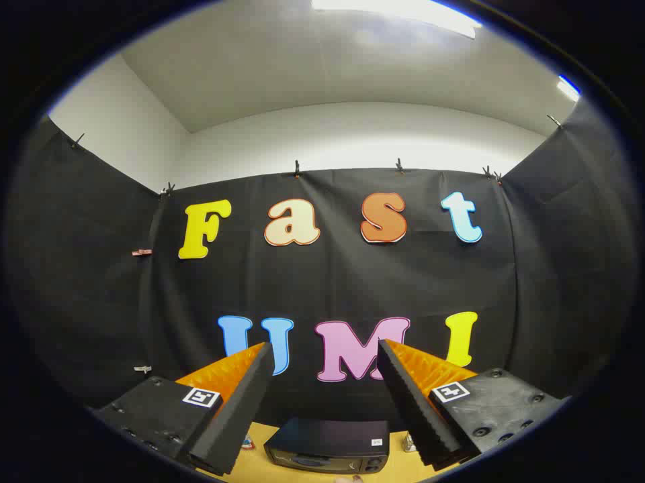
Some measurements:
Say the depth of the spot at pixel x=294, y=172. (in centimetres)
About 96.2 cm.
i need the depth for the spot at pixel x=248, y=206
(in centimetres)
Around 92.8 cm.
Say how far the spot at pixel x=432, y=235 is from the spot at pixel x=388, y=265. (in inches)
9.2 in or so.
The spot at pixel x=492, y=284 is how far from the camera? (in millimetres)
I'd say 672 mm.
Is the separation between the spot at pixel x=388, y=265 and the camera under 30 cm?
nope
